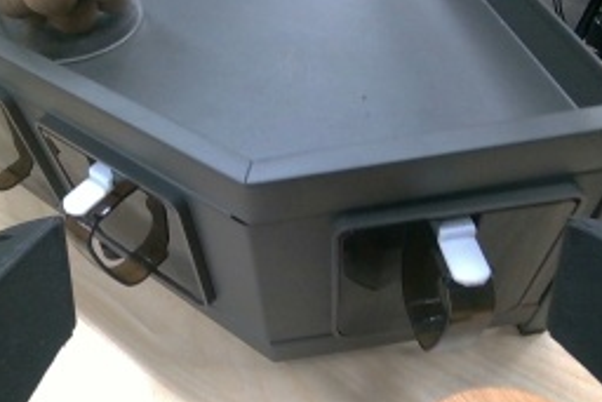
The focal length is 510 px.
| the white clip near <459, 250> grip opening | 12 mm |
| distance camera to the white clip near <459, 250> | 152 mm |
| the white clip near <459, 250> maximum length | 21 mm |
